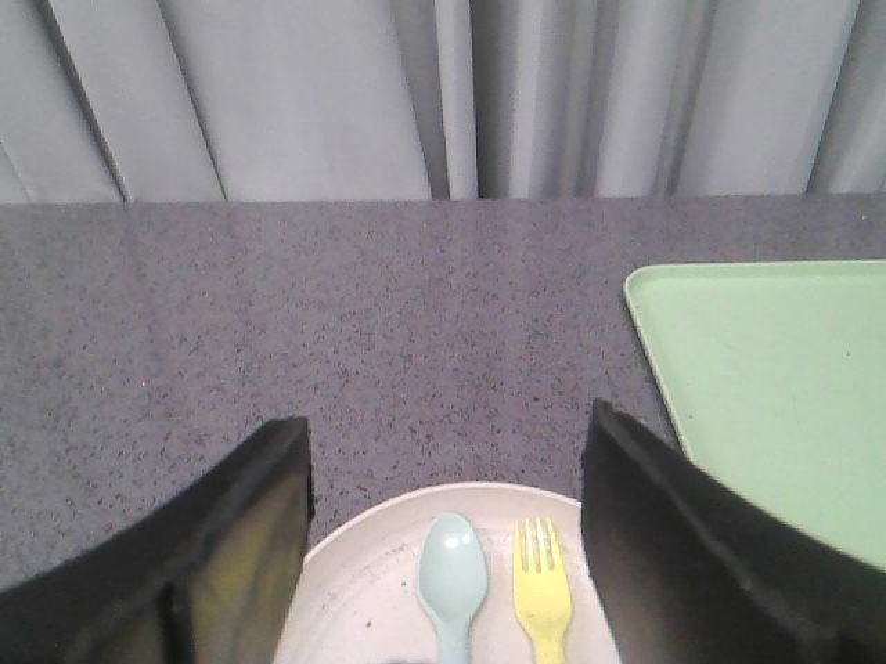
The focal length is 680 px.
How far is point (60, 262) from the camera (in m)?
0.56
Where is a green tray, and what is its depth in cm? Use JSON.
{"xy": [767, 352], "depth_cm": 44.9}
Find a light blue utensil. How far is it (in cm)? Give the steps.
Location: (453, 577)
Endpoints: (417, 588), (486, 588)
Size in the image = 486 − 417 = 69 px
Actual size ≈ 3.2 cm
Distance = focal length × actual size / size in the image = 680 × 3.2 / 69 = 31.5 cm
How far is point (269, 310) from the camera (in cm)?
50.3
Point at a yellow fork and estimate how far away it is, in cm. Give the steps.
Location: (543, 601)
Endpoints: (514, 591), (569, 591)
Size in the image = 569 − 514 = 55 px
Actual size ≈ 2.5 cm
Distance = focal length × actual size / size in the image = 680 × 2.5 / 55 = 30.9 cm
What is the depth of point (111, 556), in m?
0.07
